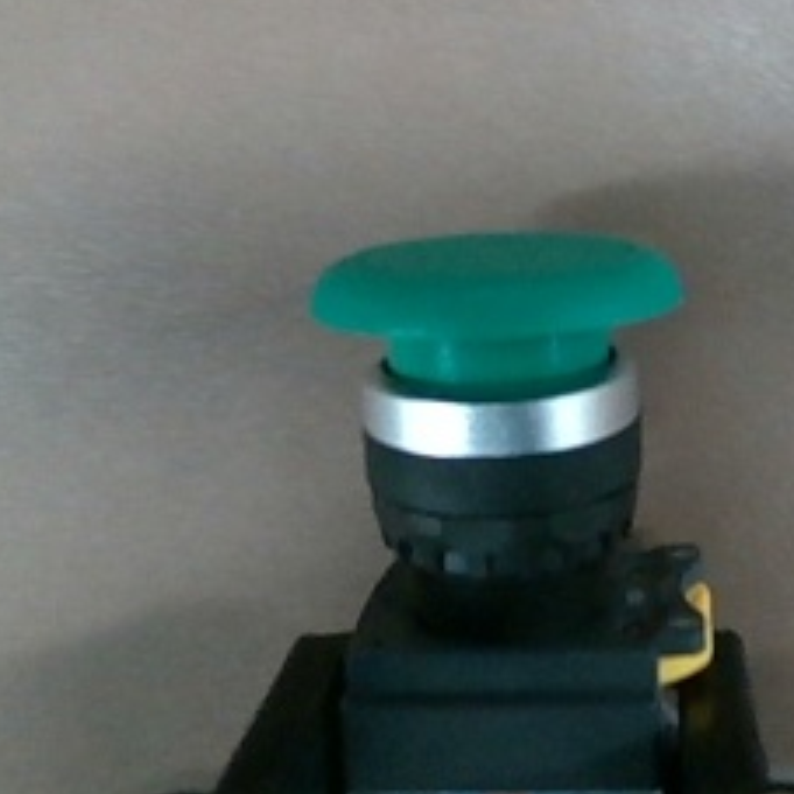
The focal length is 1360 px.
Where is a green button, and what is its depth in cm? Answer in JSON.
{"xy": [505, 313], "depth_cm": 13.5}
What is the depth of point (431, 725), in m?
0.134
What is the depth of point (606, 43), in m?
0.169
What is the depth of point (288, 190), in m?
0.175
